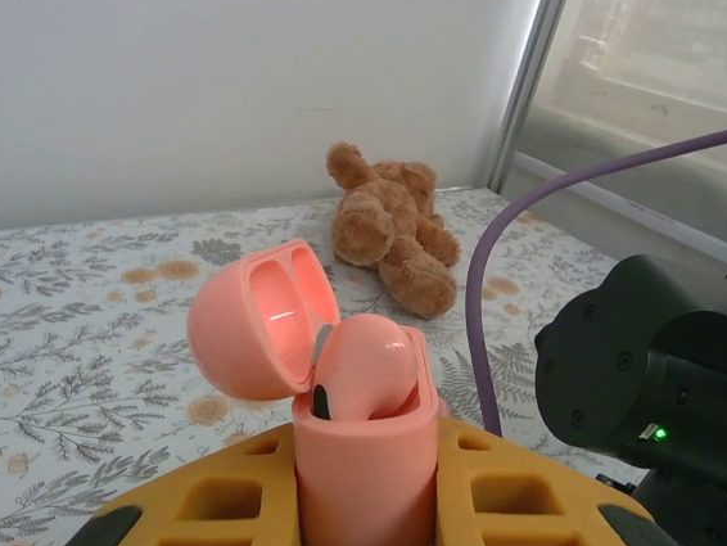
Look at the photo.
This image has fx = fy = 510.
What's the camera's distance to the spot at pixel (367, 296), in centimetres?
56.1cm
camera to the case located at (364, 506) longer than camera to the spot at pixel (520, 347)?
No
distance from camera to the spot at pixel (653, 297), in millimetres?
163mm
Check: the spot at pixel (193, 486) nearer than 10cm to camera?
Yes
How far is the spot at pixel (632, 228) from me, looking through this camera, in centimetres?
86.4cm
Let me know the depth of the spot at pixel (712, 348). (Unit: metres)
0.157m
